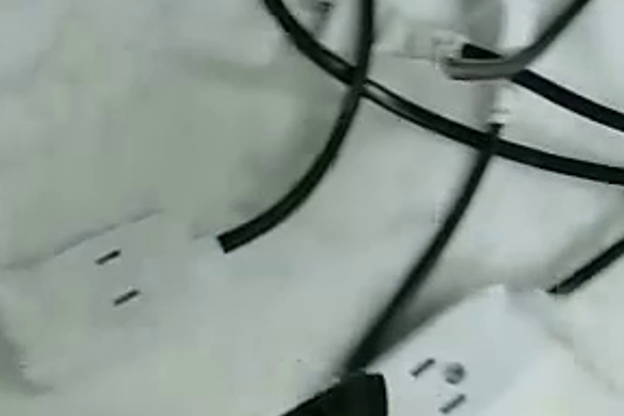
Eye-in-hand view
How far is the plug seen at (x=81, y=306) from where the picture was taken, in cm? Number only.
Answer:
26.1
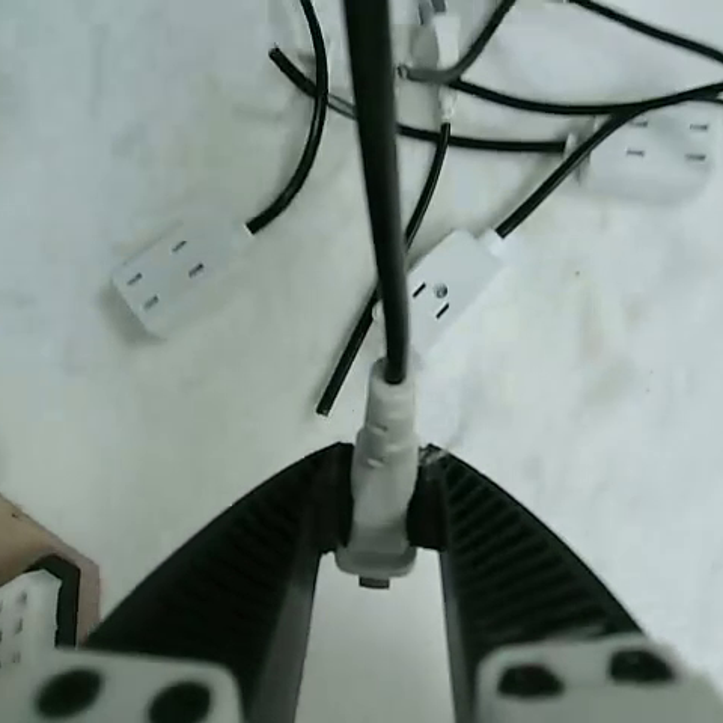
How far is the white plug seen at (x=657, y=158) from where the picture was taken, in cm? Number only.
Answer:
25.2
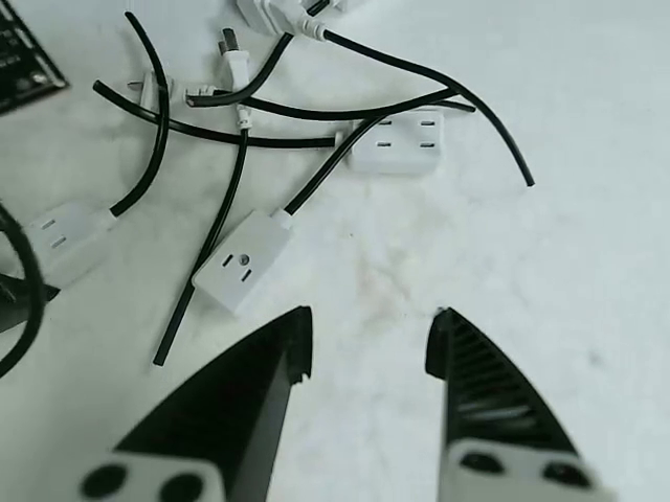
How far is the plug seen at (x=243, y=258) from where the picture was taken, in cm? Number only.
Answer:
23.0
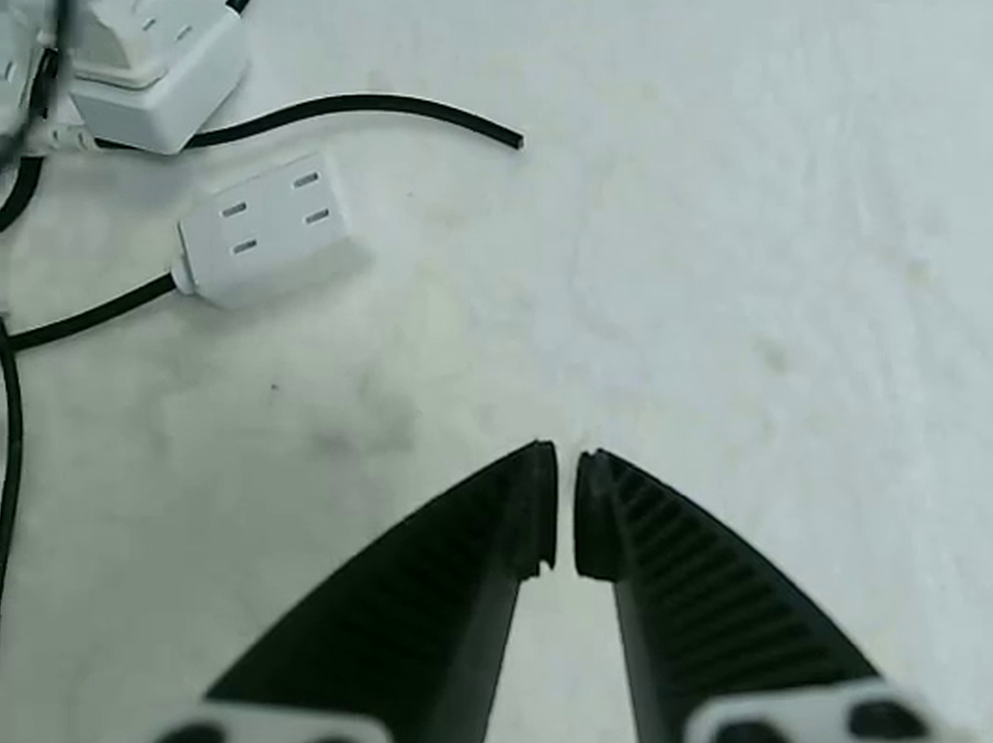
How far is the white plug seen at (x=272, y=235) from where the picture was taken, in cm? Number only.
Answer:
23.1
